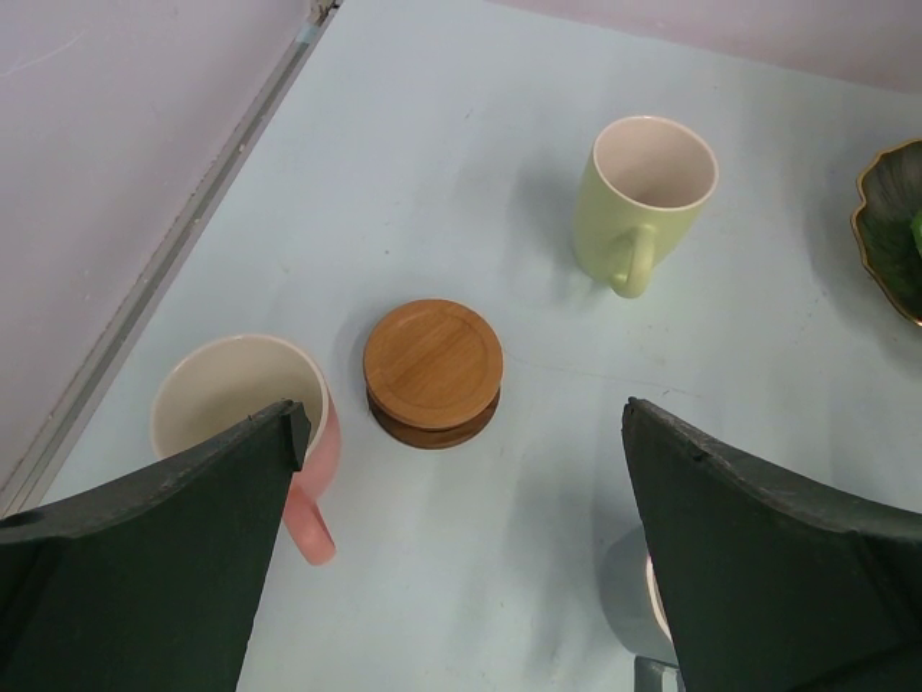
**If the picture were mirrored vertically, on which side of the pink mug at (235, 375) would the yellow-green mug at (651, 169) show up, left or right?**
right

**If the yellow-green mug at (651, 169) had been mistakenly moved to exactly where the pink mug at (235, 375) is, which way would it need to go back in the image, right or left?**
right

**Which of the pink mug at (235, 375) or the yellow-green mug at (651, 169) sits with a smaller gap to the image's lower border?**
the pink mug

